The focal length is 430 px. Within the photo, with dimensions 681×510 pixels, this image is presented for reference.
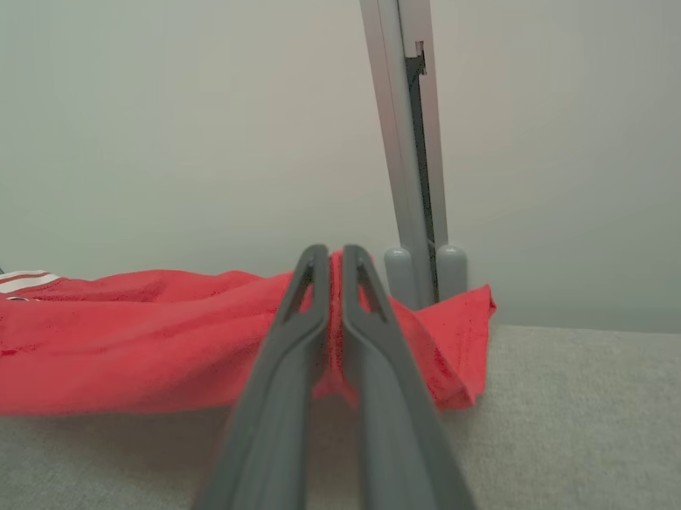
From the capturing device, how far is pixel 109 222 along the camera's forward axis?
0.770 m

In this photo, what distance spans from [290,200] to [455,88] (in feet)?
0.882

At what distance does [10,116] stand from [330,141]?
569 mm

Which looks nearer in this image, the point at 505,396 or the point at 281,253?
the point at 505,396

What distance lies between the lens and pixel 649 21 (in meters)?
0.376

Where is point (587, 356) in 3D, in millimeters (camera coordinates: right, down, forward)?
(155, 63, 269)

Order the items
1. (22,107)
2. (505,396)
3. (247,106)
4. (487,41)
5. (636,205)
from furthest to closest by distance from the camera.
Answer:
(22,107), (247,106), (636,205), (487,41), (505,396)

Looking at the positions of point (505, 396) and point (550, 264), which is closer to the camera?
point (505, 396)

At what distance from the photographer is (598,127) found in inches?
17.51

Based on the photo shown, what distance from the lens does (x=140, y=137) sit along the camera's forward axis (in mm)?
630

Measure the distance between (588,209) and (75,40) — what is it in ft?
2.303

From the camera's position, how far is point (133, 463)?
0.834ft

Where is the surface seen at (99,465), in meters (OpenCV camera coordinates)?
(-0.144, 0.126, 0.257)

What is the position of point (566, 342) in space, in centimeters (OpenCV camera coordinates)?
(14.9, 5.8, 28.4)

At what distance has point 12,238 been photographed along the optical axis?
2.954ft

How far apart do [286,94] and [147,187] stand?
1.016ft

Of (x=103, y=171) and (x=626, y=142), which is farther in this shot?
(x=103, y=171)

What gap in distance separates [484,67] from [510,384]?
337mm

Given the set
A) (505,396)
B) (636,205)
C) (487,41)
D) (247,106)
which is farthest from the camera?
(247,106)

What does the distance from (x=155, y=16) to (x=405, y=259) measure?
1.471ft

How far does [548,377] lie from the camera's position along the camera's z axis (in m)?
0.258

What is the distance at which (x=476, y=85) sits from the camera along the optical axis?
1.500 ft

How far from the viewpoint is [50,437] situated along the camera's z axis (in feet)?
0.927
